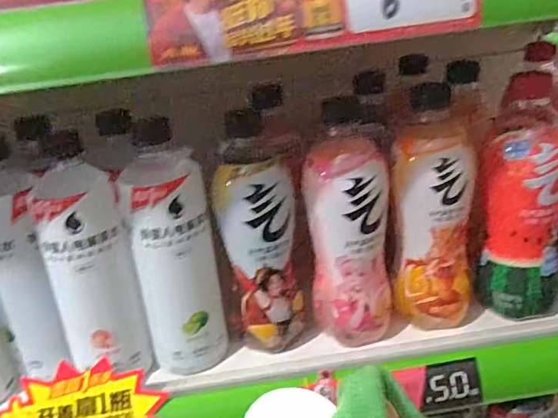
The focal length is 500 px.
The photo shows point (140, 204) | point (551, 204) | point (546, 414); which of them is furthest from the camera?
point (546, 414)

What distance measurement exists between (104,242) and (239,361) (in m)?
0.161

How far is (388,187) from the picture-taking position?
0.416m

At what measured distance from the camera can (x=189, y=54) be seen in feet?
0.932

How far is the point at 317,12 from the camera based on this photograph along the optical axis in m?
0.290

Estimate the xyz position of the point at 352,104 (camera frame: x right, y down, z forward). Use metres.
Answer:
(0.070, -0.101, 0.489)

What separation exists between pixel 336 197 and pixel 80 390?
25.6cm

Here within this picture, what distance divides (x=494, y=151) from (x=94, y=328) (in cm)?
35.4

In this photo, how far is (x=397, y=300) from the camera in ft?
1.485

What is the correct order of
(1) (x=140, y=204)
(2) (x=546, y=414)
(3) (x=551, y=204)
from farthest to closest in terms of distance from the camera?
(2) (x=546, y=414), (3) (x=551, y=204), (1) (x=140, y=204)

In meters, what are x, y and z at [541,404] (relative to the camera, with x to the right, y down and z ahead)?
(0.268, 0.200, 0.532)

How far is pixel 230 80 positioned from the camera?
1.525 feet

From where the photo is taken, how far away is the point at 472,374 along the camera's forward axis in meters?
0.427

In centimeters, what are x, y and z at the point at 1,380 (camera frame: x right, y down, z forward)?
(-23.6, 14.6, 41.2)

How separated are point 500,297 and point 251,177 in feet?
0.806

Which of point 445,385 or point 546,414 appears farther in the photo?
point 546,414

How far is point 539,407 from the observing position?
532 mm

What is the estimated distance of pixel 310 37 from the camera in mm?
292

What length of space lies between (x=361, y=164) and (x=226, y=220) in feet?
0.376

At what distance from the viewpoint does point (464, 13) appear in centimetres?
30.1

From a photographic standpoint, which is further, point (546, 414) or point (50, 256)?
point (546, 414)

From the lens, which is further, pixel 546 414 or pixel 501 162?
pixel 546 414

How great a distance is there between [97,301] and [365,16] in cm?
28.5
